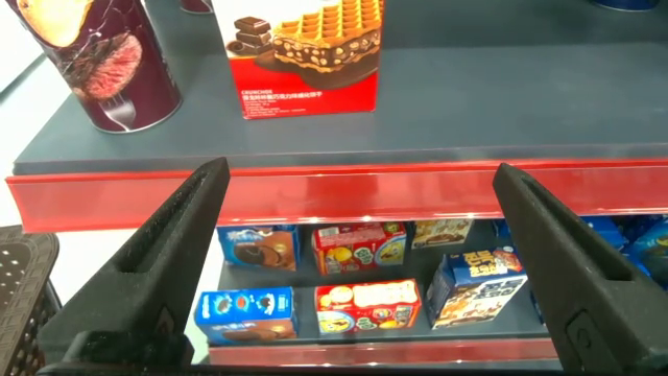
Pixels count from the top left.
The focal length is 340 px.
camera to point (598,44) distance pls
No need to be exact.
308 millimeters.
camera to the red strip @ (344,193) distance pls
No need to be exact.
229 millimeters.
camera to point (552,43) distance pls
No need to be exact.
310 millimeters.
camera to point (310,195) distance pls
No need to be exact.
230 millimeters.
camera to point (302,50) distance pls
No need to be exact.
213 millimeters.
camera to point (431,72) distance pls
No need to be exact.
283 millimeters.
